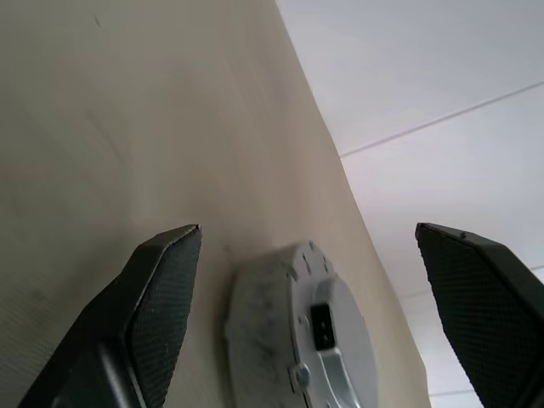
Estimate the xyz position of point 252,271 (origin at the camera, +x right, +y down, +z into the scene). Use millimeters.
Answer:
(-9, 30, 152)

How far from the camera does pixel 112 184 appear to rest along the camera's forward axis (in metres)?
0.110

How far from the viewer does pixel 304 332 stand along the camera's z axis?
0.128 meters

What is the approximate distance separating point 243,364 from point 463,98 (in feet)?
1.902

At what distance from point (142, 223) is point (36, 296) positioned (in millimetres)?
43

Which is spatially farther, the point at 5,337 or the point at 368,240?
the point at 368,240

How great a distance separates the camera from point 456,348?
0.081 metres

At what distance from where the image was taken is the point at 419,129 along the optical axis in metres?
0.580

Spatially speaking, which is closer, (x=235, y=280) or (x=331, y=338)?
(x=331, y=338)

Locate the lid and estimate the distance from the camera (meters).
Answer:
[331, 340], 0.131 meters

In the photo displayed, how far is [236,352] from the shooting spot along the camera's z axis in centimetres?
13.3

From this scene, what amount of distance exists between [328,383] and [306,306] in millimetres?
30

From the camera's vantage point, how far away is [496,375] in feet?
0.215

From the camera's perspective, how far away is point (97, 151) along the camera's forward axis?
108mm

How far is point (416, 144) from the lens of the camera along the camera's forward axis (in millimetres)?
594

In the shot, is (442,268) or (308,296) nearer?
(442,268)

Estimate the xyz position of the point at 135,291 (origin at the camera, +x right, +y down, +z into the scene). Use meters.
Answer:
(-0.026, 0.017, 0.063)

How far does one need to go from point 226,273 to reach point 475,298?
4.27 inches
